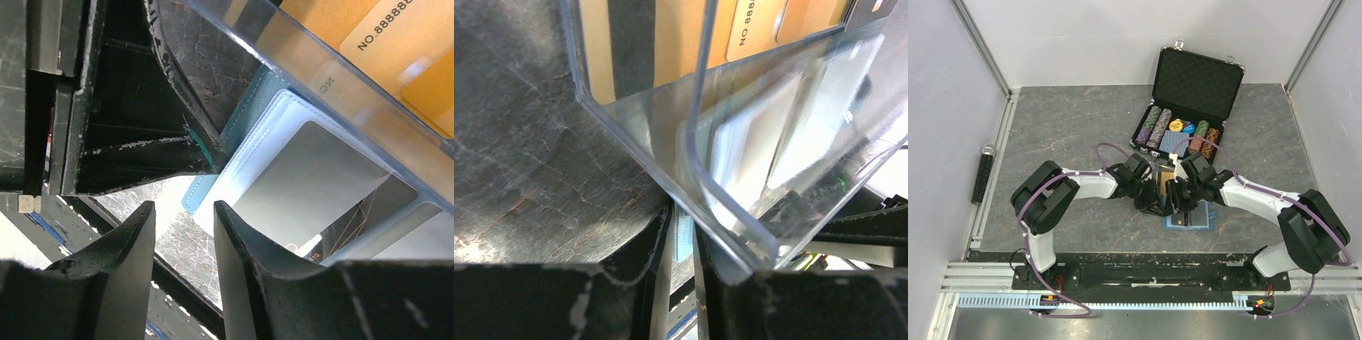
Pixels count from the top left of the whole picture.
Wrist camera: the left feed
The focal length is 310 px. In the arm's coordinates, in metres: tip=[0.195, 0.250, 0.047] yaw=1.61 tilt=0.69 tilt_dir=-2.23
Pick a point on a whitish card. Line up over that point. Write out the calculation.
Whitish card: pixel (314, 184)
Where the gripper would land: (220, 175)
Offset right in the image ~ 0.051 m
Offset up in the image ~ 0.009 m, ignoring height (the point only appears below the landing spot because of the viewpoint)
Image right, in the arm's axes = (cos(yaw), sin(yaw)) = (cos(1.61), sin(1.61)) = (-0.039, 0.999)
Image up, in the arm's axes = (-sin(yaw), cos(yaw)) = (-0.999, -0.039)
Move = offset right * image right + offset up * image up = 0.051 * (-0.039, 0.999) + 0.009 * (-0.999, -0.039) = (-0.011, 0.051) m
Goal = tip + move = (0.195, 0.250) + (-0.011, 0.051) = (0.184, 0.301) m
Distance to move = sqrt((-0.011)**2 + 0.051**2) = 0.052 m
Lined up before the move (within 0.02 m)? 0.052 >= 0.02, so no
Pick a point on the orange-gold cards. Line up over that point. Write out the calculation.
Orange-gold cards: pixel (398, 50)
Where the gripper would land: (220, 175)
Offset right in the image ~ 0.071 m
Offset up in the image ~ 0.072 m
Image right, in the arm's axes = (cos(yaw), sin(yaw)) = (cos(1.61), sin(1.61)) = (-0.039, 0.999)
Image up, in the arm's axes = (-sin(yaw), cos(yaw)) = (-0.999, -0.039)
Move = offset right * image right + offset up * image up = 0.071 * (-0.039, 0.999) + 0.072 * (-0.999, -0.039) = (-0.075, 0.068) m
Goal = tip + move = (0.195, 0.250) + (-0.075, 0.068) = (0.120, 0.318) m
Distance to move = sqrt((-0.075)**2 + 0.068**2) = 0.101 m
Lined up before the move (within 0.02 m)? 0.101 >= 0.02, so no
